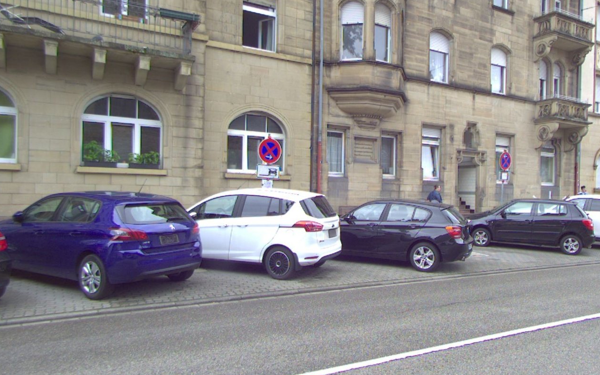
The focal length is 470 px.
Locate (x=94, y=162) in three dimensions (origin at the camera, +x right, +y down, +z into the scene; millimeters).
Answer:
(-5182, -602, 12231)

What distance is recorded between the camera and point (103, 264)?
6.66 metres

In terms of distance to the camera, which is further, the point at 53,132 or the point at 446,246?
the point at 53,132

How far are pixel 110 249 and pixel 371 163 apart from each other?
37.4 feet

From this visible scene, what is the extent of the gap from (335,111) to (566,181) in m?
13.6

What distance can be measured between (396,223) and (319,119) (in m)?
6.67

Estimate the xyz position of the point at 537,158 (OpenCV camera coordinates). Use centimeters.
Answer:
(1106, -132, 2107)

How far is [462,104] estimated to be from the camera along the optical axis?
18.8 m

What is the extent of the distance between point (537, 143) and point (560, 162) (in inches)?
90.7

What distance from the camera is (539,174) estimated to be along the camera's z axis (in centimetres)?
2242

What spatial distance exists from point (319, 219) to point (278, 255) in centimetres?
97

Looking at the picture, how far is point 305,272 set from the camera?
8707 millimetres

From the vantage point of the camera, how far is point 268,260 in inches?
338

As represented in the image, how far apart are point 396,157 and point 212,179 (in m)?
7.15

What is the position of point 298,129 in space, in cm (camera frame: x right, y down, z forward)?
(-2, -184, 1537)

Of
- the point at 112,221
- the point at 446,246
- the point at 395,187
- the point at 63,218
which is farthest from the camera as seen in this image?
the point at 395,187

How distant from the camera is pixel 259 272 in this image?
28.6 feet

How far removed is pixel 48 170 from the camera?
11.8 m

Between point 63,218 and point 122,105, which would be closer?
point 63,218

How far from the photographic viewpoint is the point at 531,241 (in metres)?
14.5

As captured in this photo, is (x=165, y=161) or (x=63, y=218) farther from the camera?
(x=165, y=161)

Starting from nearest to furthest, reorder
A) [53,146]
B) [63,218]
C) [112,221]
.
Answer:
[112,221]
[63,218]
[53,146]

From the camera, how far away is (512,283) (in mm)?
8176
